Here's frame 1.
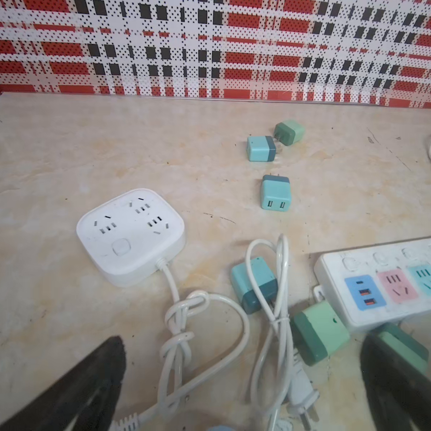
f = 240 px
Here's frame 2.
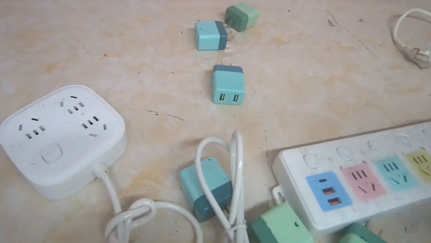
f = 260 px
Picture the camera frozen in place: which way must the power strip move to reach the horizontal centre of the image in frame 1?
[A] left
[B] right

A

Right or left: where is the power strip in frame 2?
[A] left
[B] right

B

